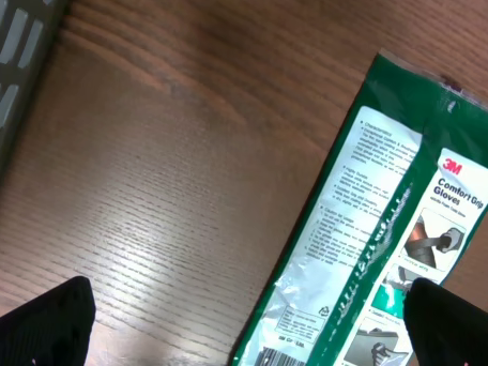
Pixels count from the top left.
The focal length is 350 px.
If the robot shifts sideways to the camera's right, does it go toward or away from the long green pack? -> Toward
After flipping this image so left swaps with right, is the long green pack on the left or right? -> Left
